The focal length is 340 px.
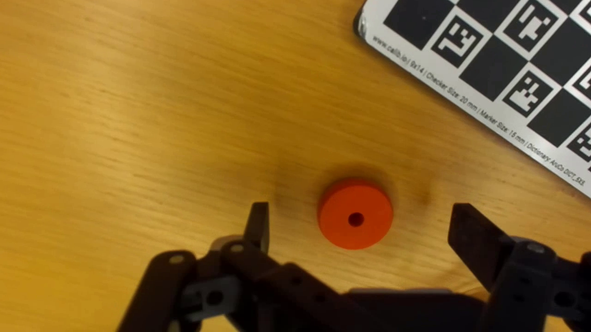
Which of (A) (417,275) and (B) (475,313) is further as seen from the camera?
(A) (417,275)

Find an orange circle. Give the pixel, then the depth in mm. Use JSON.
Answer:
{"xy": [355, 217], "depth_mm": 166}

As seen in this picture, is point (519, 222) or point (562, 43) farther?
point (519, 222)

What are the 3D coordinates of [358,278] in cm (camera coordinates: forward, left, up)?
(18.7, -3.4, -6.1)

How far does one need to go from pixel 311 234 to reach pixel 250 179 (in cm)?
4.4

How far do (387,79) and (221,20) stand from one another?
75mm

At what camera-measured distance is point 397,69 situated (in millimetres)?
147

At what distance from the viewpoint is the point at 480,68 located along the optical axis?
0.140m

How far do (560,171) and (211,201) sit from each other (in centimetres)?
16.7

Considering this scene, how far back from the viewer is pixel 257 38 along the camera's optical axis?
5.61 inches

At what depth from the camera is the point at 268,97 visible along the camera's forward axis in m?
0.151

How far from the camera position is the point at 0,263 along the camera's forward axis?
0.600 ft

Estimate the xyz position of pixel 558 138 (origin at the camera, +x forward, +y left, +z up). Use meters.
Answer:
(0.151, -0.117, 0.013)

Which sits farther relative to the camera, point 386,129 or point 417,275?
point 417,275

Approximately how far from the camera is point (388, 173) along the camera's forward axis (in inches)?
6.49

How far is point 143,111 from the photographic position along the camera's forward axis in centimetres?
15.3

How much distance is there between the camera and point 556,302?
113 mm

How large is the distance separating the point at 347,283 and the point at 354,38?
0.418ft
